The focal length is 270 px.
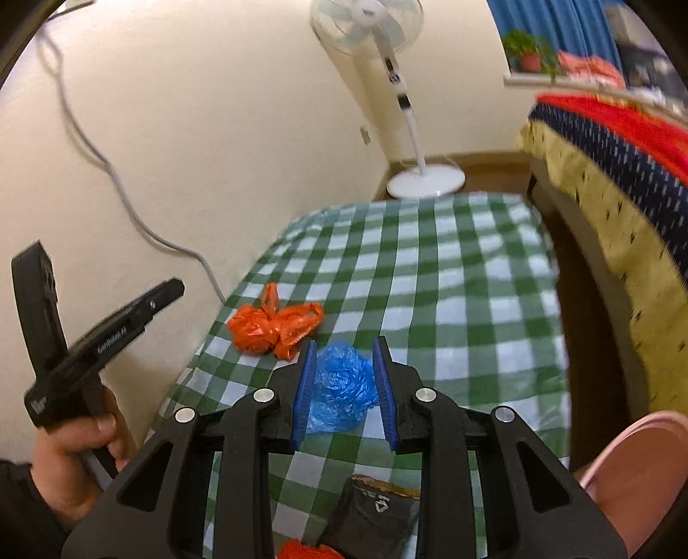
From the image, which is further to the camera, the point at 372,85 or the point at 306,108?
the point at 372,85

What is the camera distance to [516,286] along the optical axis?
0.800ft

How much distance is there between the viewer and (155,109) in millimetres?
267

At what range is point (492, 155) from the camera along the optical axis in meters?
1.133

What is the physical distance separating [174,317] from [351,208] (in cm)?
36.6

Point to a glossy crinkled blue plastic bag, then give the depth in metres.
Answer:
(340, 387), 0.216 metres

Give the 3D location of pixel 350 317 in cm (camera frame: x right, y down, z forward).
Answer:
(0.8, 4.2, 31.2)

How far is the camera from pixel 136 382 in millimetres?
263

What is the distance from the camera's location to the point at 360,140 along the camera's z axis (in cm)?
102.6

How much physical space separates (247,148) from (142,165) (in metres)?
0.240

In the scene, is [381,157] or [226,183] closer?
[226,183]

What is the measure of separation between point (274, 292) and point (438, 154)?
1.281 m

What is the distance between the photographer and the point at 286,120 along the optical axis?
575 mm

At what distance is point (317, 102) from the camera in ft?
2.349

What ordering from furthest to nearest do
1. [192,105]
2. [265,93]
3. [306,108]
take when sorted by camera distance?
1. [306,108]
2. [265,93]
3. [192,105]

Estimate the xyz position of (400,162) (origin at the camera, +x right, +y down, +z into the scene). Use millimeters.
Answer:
(316, -674, 1351)

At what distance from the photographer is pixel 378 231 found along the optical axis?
424mm

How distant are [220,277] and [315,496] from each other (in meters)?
0.365

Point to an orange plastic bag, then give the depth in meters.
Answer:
(273, 325), 0.302 meters
